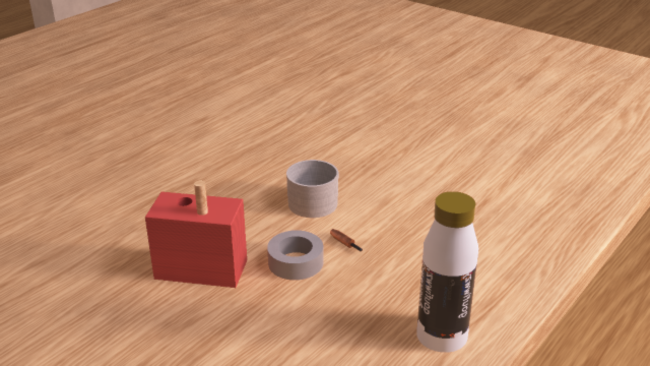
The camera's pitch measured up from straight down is 58 deg.
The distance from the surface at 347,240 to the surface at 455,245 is 7.3 inches.
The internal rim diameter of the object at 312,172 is 1.9 inches.
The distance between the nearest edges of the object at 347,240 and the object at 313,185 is 1.3 inches.
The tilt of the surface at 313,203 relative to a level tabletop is 88 deg.
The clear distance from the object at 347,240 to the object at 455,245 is 4.2 inches.
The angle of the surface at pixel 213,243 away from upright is 0 deg.
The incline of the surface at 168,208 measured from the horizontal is 0 deg.
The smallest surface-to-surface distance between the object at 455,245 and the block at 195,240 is 6.6 inches.
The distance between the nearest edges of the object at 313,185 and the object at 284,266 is 1.9 inches.
